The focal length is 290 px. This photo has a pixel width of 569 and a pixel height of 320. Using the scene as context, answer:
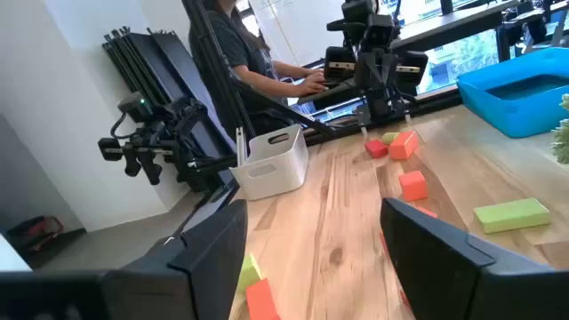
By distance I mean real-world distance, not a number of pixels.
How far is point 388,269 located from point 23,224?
368.0 cm

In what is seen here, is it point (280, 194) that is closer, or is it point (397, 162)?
point (397, 162)

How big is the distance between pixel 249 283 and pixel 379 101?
1.735ft

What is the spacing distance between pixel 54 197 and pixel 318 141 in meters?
3.031

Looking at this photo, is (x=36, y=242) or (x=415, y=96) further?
(x=36, y=242)

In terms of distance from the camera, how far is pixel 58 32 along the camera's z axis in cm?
206.4

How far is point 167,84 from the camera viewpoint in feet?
8.765

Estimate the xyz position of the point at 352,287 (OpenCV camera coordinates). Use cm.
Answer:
(6.6, 13.6, 30.8)

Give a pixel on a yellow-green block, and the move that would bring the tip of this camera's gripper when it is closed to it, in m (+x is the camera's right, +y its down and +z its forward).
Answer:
[250,268], offset (-0.060, 0.114, 0.245)

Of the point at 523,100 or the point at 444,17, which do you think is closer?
the point at 523,100

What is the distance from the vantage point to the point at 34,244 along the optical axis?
9.141ft

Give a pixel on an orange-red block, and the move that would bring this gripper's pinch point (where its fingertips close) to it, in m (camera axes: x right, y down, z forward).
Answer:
(260, 298), offset (-0.044, 0.135, 0.210)

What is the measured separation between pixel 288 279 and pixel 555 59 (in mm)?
689

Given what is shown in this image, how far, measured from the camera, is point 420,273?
0.262ft

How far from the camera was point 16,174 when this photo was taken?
102.77 inches

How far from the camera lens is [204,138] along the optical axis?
307.1cm

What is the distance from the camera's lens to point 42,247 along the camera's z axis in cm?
300.5

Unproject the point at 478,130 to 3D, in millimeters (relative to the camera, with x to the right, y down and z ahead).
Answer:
(347, -56, 529)

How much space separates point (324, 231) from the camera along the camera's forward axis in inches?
16.33
